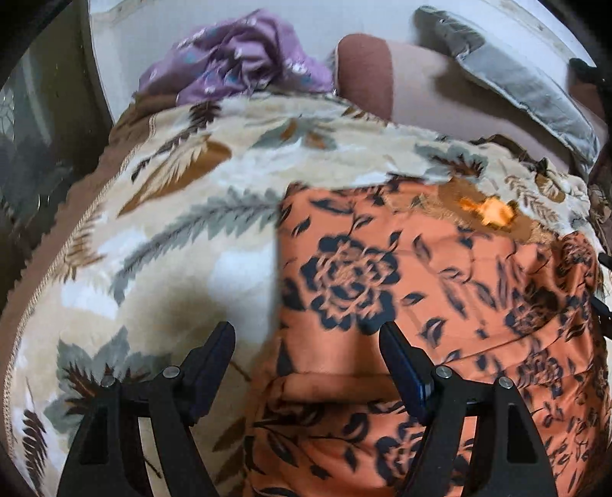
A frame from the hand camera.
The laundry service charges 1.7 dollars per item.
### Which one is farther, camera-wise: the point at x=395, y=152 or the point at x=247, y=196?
the point at x=395, y=152

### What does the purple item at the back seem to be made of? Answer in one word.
Fabric

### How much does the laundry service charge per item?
The laundry service charges 1.7 dollars per item.

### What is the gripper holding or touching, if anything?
Nothing clearly held

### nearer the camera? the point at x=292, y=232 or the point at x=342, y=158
the point at x=292, y=232

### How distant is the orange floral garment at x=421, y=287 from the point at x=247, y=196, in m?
0.181 meters

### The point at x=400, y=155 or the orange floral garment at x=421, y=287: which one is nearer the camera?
the orange floral garment at x=421, y=287

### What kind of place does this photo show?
It shows a bed or couch with a leaf-patterned cover, pillows and cloth items on it.

